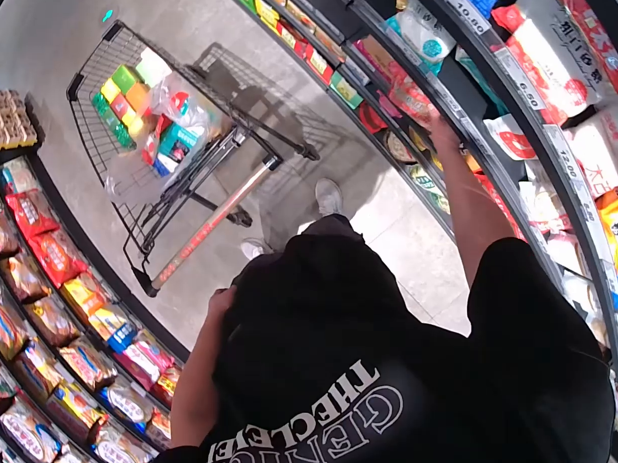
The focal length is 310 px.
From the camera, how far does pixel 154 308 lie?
1.590m

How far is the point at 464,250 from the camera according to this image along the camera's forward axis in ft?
1.507

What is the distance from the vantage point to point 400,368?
24.2 centimetres

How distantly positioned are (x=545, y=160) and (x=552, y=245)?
1.194 feet

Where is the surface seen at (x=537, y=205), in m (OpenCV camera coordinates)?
(0.471, -0.040, 0.510)

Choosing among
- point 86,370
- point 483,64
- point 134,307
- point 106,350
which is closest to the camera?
point 483,64

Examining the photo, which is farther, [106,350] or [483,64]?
[106,350]

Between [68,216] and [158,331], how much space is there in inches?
34.95

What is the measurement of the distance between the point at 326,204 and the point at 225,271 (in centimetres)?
61.5

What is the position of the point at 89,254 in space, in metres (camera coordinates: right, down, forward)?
(-1.283, 0.172, 1.470)

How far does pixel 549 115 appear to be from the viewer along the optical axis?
27.1cm

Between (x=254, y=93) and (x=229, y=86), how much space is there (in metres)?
0.128

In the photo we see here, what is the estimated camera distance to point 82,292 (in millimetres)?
1303

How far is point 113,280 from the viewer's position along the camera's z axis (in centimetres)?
154.1

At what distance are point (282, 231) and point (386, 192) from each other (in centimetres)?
54.3

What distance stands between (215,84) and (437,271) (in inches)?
56.80

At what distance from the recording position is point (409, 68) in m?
0.504

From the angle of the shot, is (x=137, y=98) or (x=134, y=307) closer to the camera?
(x=137, y=98)

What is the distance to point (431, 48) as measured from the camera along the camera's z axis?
1.417 ft

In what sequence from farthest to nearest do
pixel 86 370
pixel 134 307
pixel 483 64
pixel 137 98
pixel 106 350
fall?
pixel 134 307 → pixel 106 350 → pixel 86 370 → pixel 137 98 → pixel 483 64

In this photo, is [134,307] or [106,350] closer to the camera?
[106,350]

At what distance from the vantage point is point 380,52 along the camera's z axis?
0.677 meters

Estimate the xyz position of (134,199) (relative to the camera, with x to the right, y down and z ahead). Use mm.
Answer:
(-525, -83, 820)
